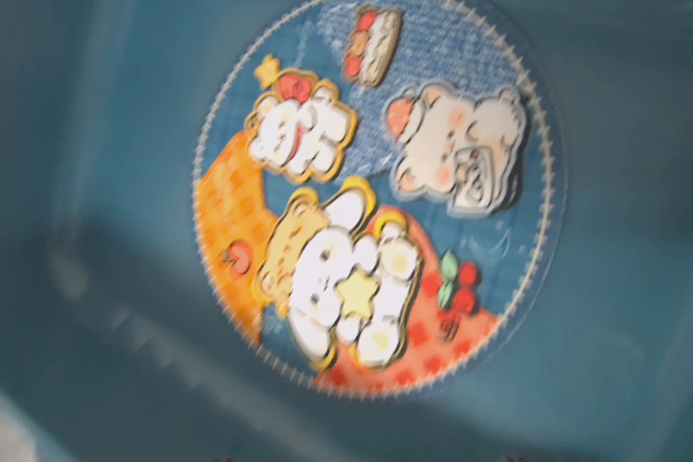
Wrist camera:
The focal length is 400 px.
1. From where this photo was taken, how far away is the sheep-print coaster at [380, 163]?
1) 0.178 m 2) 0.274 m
1
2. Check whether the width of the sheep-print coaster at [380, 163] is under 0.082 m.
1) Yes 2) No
2
